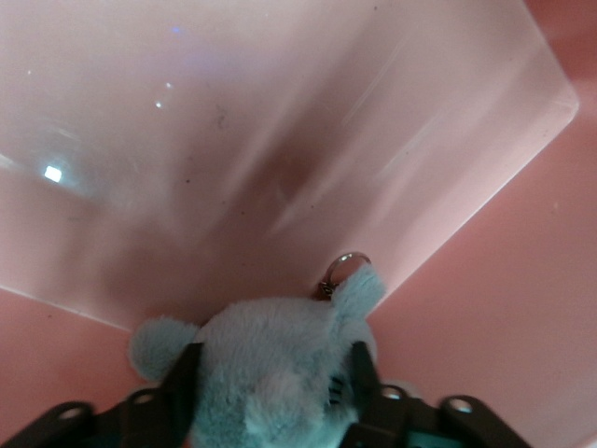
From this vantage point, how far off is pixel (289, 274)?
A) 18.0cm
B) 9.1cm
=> A
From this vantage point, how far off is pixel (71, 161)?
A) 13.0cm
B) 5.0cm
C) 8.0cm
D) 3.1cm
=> A
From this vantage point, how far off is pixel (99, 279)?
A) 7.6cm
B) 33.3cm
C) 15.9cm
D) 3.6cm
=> C
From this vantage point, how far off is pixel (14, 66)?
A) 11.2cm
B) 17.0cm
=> A
